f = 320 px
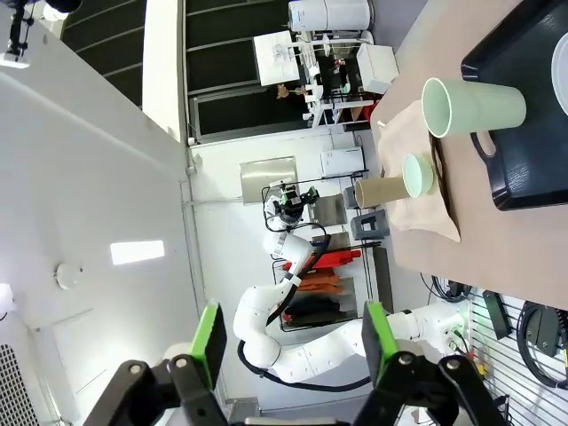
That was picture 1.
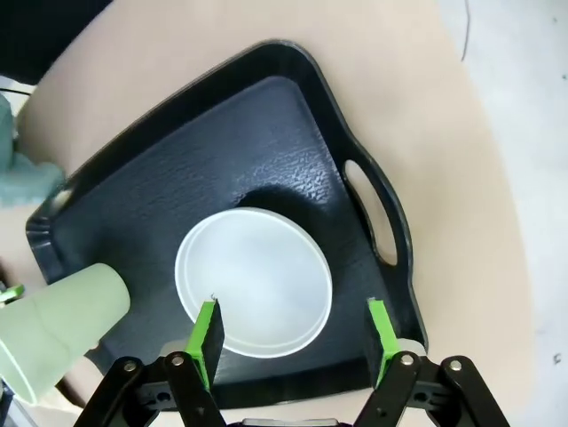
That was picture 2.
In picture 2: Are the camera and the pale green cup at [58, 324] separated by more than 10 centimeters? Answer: Yes.
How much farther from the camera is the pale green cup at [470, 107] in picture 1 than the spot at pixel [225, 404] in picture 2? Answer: 7 centimeters.
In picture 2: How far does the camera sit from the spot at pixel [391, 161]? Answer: Roughly 23 centimeters.
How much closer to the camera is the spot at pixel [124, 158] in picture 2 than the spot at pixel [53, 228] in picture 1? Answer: 122 centimeters.
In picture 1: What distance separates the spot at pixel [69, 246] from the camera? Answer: Roughly 162 centimeters.
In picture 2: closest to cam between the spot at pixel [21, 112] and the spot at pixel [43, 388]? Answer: The spot at pixel [43, 388].
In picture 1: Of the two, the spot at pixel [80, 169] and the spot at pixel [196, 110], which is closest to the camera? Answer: The spot at pixel [80, 169].
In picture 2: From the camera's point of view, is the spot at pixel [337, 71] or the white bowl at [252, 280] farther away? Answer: The white bowl at [252, 280].
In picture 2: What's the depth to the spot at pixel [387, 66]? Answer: Roughly 21 centimeters.
